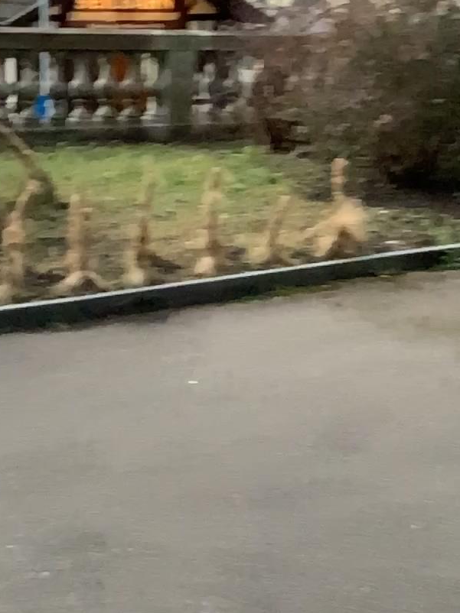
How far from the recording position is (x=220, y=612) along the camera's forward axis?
3.00 metres

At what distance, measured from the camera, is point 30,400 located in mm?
4391

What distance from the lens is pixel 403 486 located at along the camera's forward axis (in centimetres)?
374

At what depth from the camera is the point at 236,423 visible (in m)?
4.23
